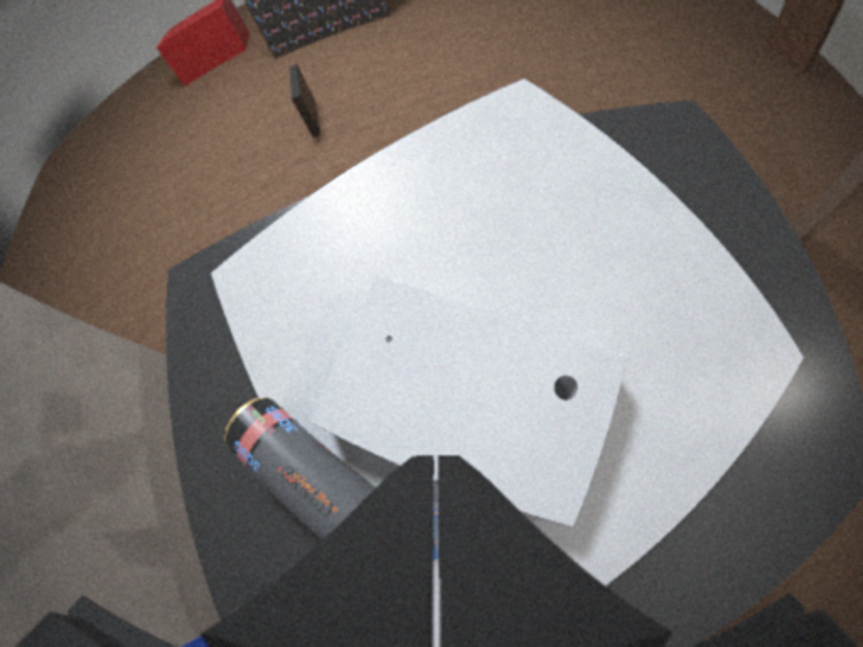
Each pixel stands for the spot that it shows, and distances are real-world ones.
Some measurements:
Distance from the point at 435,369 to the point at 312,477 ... 10.7cm
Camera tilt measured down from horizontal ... 70 deg
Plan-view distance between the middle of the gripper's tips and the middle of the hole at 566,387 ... 7.8cm
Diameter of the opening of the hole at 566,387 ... 1.7cm
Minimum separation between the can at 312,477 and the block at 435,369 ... 0.9cm
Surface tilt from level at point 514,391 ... 0 deg
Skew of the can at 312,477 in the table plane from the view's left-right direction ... 35 deg
